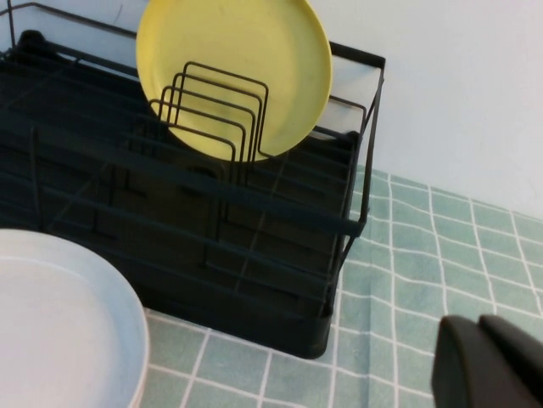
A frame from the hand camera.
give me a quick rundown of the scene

A black wire dish rack stands on a green cloth with a white grid pattern, with a round yellow plate upright in it. A white round dish is partly in view at the lower left, and a blurry dark shape, likely part of the gripper, is at the lower right. The background is a plain pale wall.

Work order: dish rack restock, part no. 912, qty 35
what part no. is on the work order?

The part number is 912.

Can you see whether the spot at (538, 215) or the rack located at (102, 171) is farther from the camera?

spot at (538, 215)

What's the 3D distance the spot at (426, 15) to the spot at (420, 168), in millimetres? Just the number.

178

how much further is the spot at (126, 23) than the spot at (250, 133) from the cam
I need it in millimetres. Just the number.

79

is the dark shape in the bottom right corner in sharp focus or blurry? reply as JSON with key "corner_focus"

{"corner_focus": "blurry"}

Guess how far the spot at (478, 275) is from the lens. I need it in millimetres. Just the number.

514

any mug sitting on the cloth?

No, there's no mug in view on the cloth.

